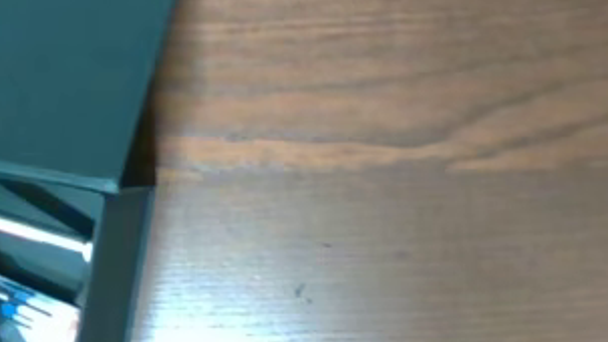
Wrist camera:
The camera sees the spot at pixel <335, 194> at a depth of 37.2 centimetres.
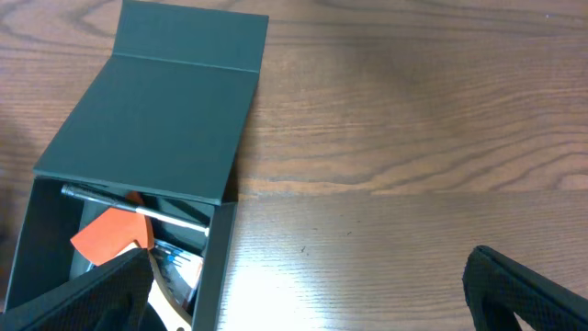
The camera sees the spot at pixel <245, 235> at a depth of 37.0 centimetres.
